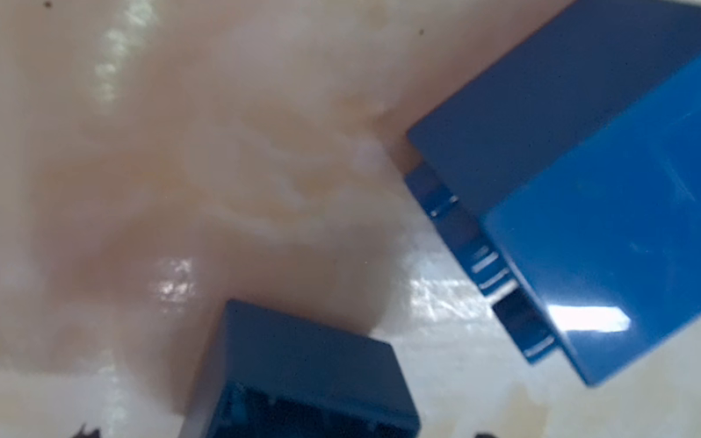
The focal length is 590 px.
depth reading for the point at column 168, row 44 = 0.088 meters
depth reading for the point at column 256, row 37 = 0.090 meters
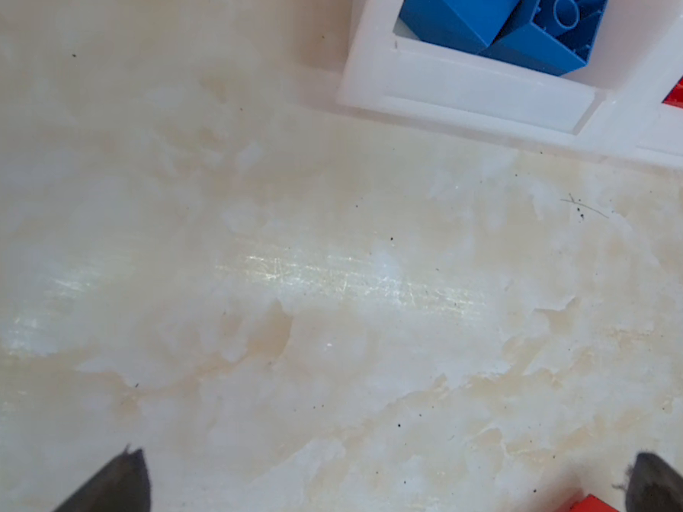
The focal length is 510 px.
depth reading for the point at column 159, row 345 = 0.197 meters
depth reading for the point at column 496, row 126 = 0.198 meters
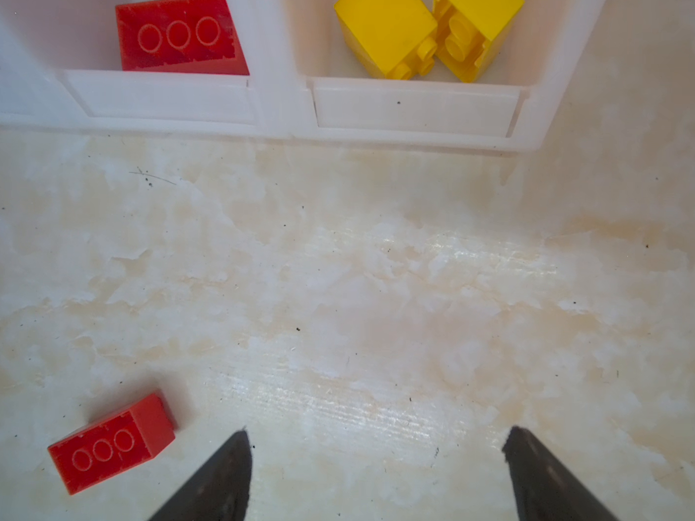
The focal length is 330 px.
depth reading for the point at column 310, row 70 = 0.156 meters
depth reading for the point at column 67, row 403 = 0.246 meters
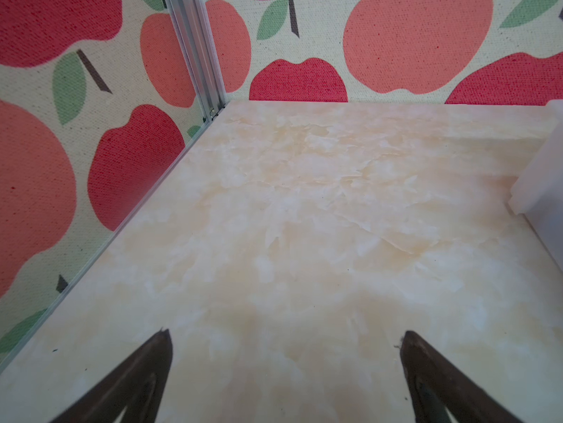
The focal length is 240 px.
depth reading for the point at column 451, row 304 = 0.163 meters
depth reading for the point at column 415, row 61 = 0.351 meters
